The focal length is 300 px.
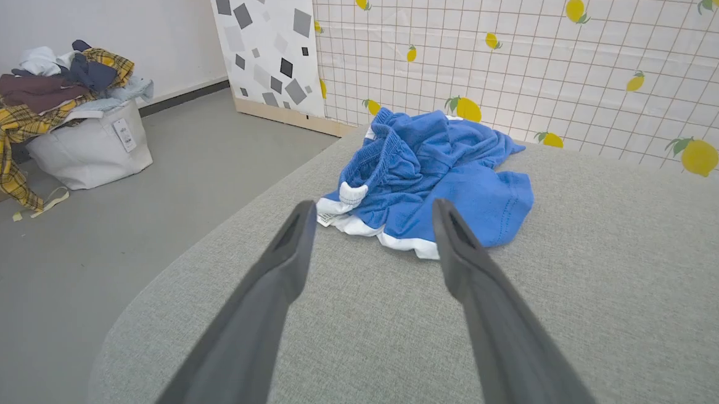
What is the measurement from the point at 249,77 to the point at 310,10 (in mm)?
466

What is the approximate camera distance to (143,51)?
4.615 feet

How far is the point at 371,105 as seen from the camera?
1.079 metres

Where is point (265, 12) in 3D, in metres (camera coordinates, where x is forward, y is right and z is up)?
(1.077, -0.350, 0.706)

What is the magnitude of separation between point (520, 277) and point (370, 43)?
3.039ft

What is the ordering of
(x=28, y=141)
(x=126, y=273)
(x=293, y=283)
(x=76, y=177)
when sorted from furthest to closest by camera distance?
1. (x=76, y=177)
2. (x=28, y=141)
3. (x=126, y=273)
4. (x=293, y=283)

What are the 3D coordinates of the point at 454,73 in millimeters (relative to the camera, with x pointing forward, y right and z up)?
(878, 283, 386)

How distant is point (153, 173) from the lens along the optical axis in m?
1.132

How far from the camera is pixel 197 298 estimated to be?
0.249 metres

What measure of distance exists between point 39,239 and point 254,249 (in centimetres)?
104.2

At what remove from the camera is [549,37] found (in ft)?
2.352

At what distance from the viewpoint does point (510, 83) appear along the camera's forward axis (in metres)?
0.817

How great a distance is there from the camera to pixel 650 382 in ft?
0.561

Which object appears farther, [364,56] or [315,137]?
[315,137]

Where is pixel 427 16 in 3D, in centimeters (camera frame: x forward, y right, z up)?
(82.7, 19.3, 53.1)

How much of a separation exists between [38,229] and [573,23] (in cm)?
162.4

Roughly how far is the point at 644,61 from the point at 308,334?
924 millimetres

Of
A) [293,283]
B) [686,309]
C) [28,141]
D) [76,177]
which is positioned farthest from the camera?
[76,177]

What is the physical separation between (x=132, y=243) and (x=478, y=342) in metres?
1.019

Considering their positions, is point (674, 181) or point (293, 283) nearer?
point (293, 283)

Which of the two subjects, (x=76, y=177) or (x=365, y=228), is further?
(x=76, y=177)

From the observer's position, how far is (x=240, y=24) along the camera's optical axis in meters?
1.165

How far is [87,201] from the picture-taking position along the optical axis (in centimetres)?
101.0
